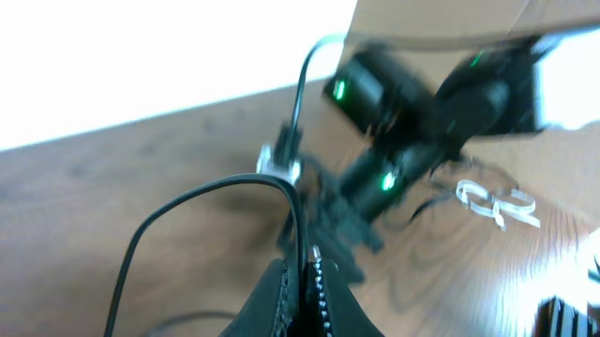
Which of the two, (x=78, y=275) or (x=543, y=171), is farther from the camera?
(x=543, y=171)

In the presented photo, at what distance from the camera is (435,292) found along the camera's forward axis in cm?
45.5

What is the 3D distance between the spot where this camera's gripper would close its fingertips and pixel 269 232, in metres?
0.374

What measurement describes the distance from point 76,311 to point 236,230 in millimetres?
202

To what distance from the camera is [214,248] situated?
0.415m

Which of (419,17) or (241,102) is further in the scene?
(419,17)

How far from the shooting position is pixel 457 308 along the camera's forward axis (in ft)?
1.455

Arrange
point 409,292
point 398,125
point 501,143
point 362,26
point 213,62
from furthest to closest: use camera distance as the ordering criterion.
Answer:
point 362,26
point 501,143
point 213,62
point 409,292
point 398,125

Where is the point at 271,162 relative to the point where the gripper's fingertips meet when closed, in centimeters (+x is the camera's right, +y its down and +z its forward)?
(-2.7, -4.0, 18.0)

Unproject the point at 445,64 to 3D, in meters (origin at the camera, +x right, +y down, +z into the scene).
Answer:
(0.379, -0.278, 0.800)

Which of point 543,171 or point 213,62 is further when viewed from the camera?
point 543,171

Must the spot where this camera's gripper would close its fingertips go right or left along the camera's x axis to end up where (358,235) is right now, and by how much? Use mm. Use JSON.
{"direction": "right", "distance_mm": 48}

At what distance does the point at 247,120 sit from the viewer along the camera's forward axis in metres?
0.681

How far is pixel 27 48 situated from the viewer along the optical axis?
410 mm

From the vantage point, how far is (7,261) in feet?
1.099

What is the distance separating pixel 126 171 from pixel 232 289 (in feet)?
0.851

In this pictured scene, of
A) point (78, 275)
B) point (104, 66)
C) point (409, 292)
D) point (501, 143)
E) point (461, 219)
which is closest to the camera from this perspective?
point (78, 275)

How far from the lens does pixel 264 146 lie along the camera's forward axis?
2.039 ft

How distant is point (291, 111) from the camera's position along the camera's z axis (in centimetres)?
76.2

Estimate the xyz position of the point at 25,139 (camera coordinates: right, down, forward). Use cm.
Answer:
(-42.8, -4.7, 46.6)

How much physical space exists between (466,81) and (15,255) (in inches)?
19.24

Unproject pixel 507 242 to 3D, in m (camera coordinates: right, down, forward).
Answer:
(0.401, 0.144, 0.589)

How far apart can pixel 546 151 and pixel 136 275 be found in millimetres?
893

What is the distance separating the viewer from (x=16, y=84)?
42.3 centimetres

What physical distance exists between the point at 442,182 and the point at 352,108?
50.8 cm

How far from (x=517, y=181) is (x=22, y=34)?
1.038m

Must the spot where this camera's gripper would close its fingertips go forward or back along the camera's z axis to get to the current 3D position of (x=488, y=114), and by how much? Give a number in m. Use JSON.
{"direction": "forward", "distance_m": 0.115}
